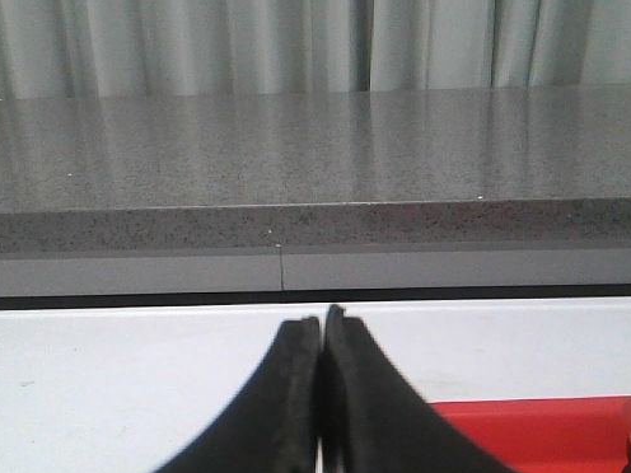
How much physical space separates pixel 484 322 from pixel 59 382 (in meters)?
0.346

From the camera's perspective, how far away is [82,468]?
395mm

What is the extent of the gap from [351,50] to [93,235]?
2.031ft

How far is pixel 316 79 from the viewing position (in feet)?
3.560

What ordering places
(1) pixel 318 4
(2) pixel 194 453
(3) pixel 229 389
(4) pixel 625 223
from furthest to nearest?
(1) pixel 318 4 > (4) pixel 625 223 > (3) pixel 229 389 > (2) pixel 194 453

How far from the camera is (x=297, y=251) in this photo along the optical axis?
1.870 ft

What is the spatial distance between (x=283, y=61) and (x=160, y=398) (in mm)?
735

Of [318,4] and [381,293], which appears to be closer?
[381,293]

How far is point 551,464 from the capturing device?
0.378m

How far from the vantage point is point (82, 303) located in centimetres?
59.9

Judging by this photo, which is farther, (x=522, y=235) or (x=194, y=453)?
(x=522, y=235)

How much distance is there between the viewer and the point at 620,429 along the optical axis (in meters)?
0.377

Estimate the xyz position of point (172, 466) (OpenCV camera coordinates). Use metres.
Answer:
(-0.016, 0.026, 0.072)

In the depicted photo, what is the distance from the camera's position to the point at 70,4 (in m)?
1.048

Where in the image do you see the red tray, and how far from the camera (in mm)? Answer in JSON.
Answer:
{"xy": [523, 426], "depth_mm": 378}

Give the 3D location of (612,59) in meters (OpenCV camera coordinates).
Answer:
(0.498, -0.298, 1.041)

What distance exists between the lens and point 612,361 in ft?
1.566

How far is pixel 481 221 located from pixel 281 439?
49.2 centimetres
